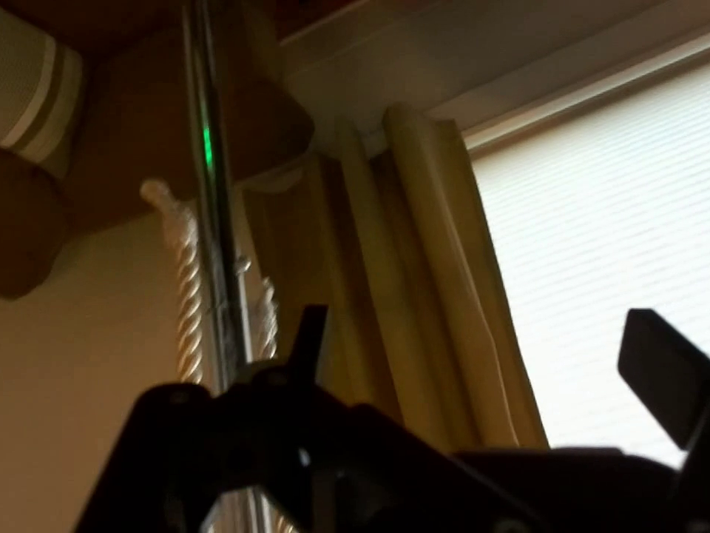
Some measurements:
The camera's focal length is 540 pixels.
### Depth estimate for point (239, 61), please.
~4.0 feet

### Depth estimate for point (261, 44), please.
~4.3 feet

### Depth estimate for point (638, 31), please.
~4.1 feet

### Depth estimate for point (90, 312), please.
~4.9 feet

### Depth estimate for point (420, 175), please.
~3.8 feet

